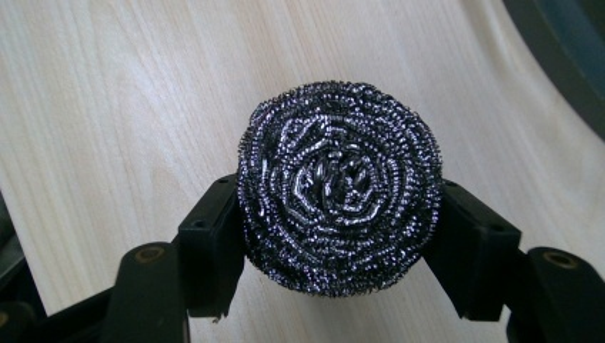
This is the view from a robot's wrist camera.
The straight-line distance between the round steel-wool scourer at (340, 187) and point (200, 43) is 10.3 centimeters.
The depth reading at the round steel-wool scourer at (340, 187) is 6.7 centimeters.
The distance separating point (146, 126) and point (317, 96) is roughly 9.7 centimeters.
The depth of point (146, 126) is 13.4 centimeters.
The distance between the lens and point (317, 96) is 6.9 centimeters.
